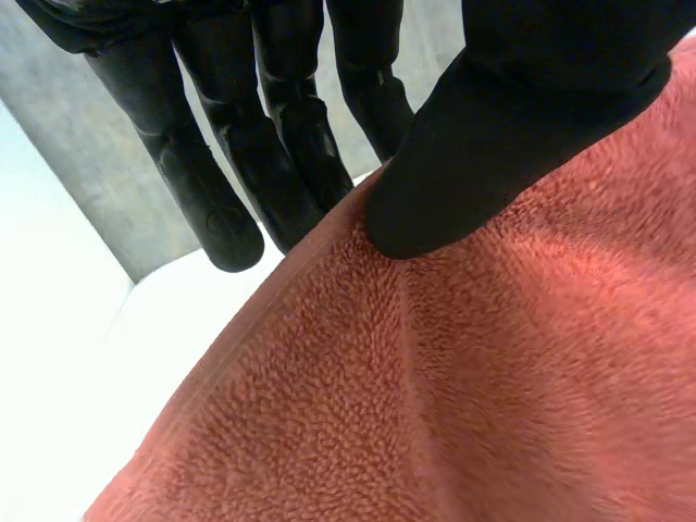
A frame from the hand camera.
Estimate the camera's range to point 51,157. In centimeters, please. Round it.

Somewhere near 59 cm.

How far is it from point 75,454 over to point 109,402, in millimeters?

Approximately 54 mm.

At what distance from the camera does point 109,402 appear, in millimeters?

Looks like 393 mm.

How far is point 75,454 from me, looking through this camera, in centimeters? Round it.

Approximately 35 cm.

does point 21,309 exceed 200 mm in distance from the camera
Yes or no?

yes

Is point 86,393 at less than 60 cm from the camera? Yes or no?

yes

